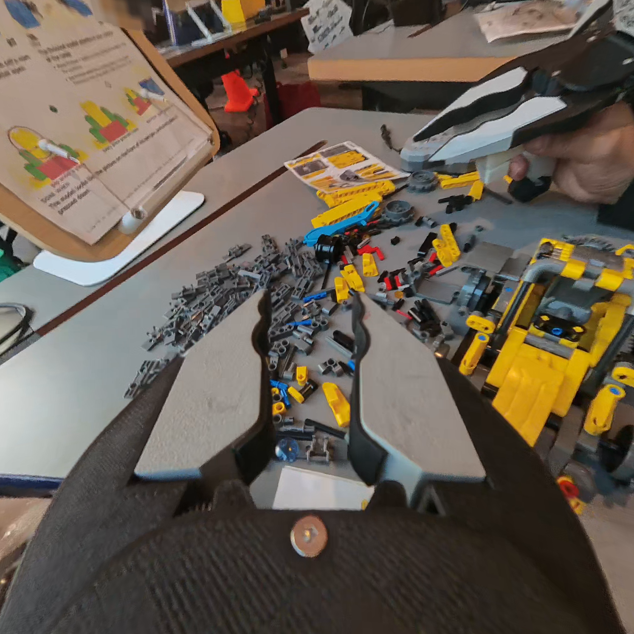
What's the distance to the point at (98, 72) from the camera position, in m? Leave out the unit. 0.350
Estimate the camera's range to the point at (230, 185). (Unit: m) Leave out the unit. 0.517
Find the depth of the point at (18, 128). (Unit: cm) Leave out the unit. 27.3
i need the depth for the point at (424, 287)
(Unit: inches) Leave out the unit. 11.5
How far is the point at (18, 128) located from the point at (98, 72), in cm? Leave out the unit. 13.6
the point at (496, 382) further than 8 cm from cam Yes
